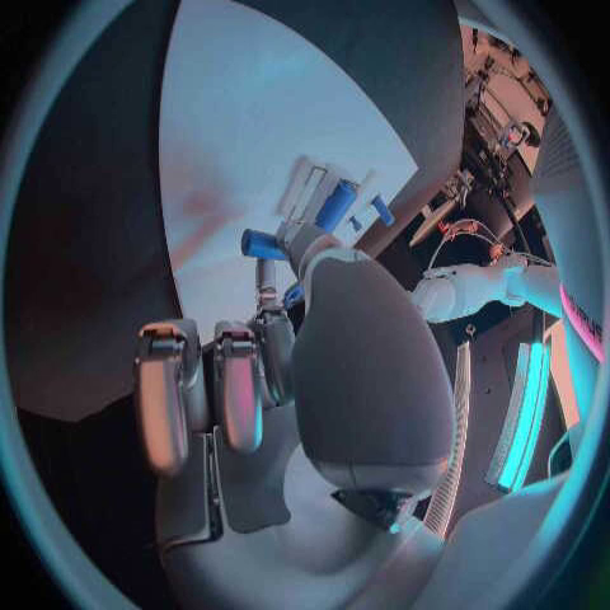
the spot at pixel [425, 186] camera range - 36 cm
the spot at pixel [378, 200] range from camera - 24 cm
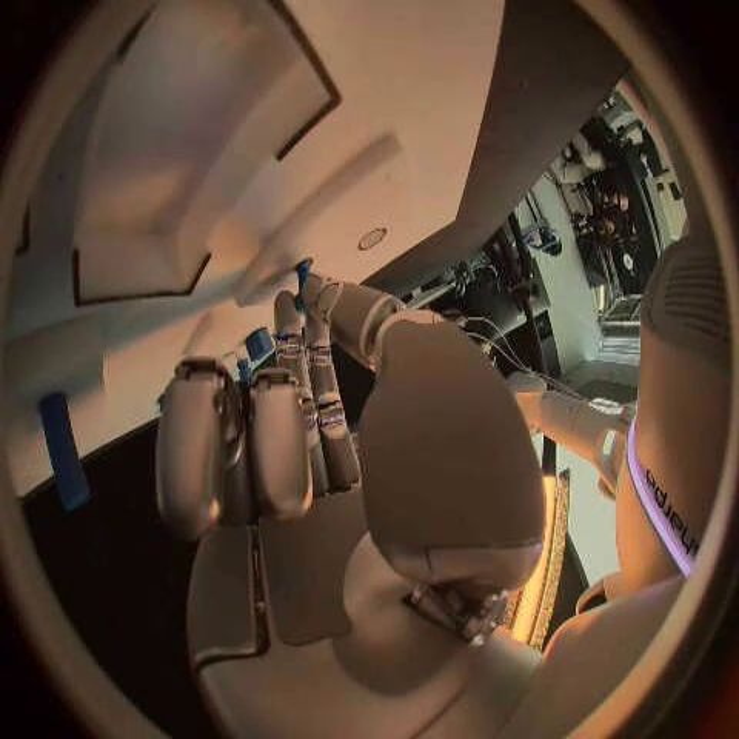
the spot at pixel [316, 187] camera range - 7 cm
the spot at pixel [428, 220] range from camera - 17 cm
